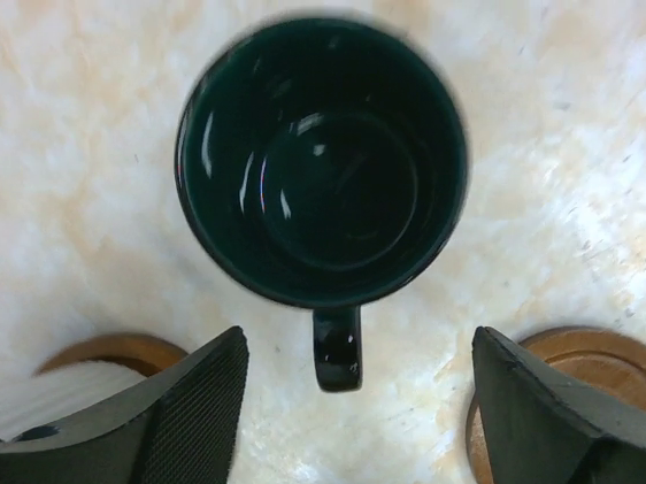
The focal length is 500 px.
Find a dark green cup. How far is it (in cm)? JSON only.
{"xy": [322, 144], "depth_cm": 22.6}
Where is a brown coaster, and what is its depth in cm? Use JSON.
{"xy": [597, 355], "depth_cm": 23.4}
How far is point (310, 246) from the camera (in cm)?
23.1
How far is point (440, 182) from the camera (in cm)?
16.3
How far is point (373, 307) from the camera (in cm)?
24.5
